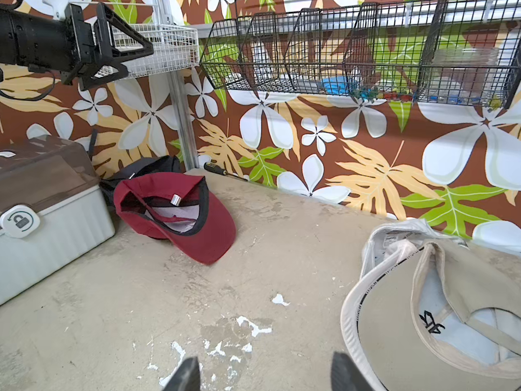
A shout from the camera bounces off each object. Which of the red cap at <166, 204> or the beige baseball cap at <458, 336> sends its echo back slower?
the red cap
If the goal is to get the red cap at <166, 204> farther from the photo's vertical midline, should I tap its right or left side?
right
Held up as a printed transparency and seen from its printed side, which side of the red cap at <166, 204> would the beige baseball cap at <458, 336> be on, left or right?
right
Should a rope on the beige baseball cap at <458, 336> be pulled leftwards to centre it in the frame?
yes
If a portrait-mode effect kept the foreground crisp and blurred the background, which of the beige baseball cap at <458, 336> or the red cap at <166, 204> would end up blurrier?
the red cap
